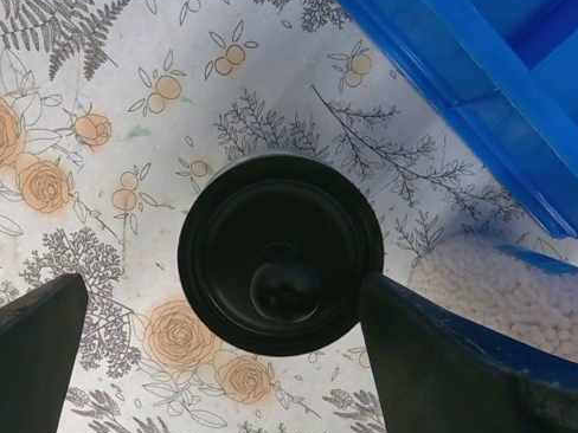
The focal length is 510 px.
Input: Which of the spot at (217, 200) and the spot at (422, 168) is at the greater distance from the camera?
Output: the spot at (422, 168)
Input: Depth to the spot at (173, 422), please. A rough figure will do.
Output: approx. 27 centimetres
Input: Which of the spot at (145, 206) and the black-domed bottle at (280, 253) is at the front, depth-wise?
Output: the black-domed bottle at (280, 253)
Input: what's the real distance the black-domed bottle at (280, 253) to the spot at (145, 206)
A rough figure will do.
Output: approx. 13 centimetres
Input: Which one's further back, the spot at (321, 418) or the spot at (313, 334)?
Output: the spot at (321, 418)
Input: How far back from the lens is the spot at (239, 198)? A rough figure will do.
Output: approx. 15 centimetres
